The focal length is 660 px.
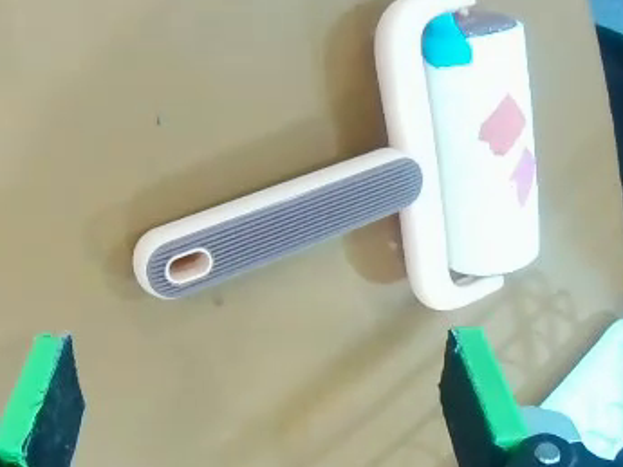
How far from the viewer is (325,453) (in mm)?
301

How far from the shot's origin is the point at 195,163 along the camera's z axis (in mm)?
226

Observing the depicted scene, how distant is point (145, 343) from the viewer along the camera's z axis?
0.234 metres

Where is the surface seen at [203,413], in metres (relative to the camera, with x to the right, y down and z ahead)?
(-0.043, 0.074, 0.257)

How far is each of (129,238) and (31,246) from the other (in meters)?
0.034

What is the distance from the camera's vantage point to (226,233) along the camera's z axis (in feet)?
0.722

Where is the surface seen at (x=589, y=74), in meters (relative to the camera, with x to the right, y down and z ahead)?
(0.158, -0.085, 0.339)

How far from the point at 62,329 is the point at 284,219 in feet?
0.287

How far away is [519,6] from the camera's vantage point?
0.295 metres

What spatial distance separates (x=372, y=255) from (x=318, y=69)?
0.277 feet

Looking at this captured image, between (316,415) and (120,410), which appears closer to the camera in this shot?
(120,410)

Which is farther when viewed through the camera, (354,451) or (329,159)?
(354,451)

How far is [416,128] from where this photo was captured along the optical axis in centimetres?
24.9

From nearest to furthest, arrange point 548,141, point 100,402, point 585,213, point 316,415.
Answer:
point 100,402, point 316,415, point 548,141, point 585,213

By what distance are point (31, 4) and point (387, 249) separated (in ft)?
0.581

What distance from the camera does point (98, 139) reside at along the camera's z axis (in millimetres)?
205

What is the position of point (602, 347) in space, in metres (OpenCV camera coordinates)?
(0.190, 0.077, 0.397)

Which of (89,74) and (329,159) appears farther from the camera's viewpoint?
(329,159)

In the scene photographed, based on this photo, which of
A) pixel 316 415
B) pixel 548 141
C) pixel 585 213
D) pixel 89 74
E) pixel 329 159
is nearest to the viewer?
pixel 89 74

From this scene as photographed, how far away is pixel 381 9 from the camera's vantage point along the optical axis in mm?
252

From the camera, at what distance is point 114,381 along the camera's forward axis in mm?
232

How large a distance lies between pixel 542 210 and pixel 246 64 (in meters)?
0.194

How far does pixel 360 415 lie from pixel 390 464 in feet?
0.149
